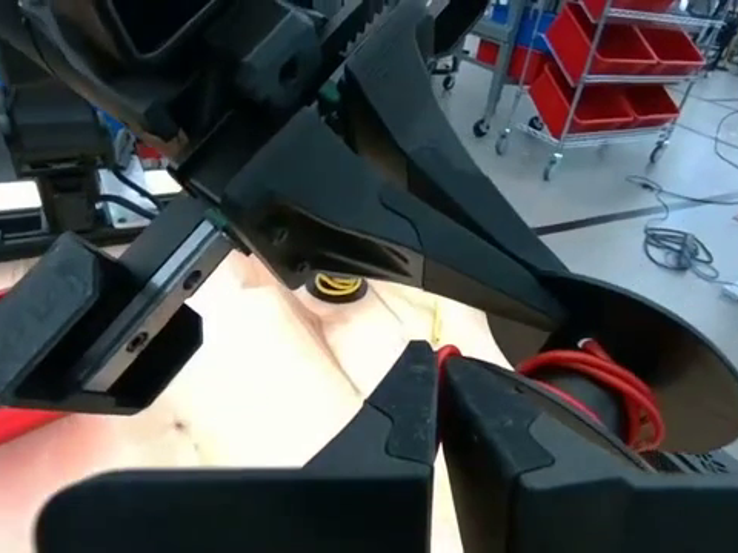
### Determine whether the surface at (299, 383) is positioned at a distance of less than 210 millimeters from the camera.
No

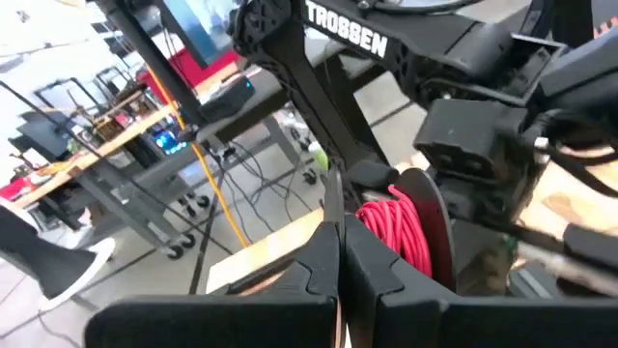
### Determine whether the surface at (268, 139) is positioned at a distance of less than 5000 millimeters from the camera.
Yes

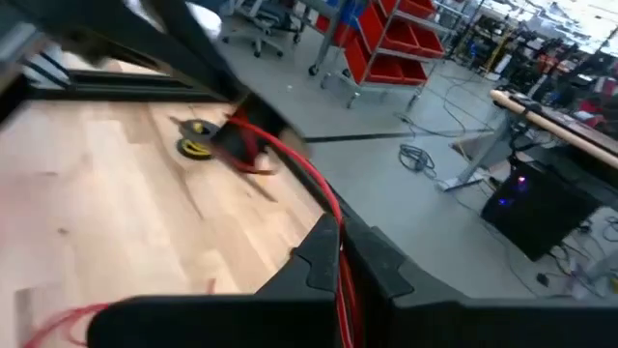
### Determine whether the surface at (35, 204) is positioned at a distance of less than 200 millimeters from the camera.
No

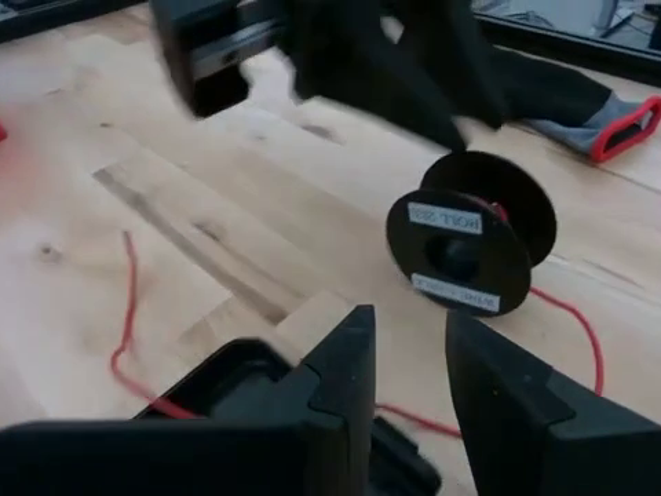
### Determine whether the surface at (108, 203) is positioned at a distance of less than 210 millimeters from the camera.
No

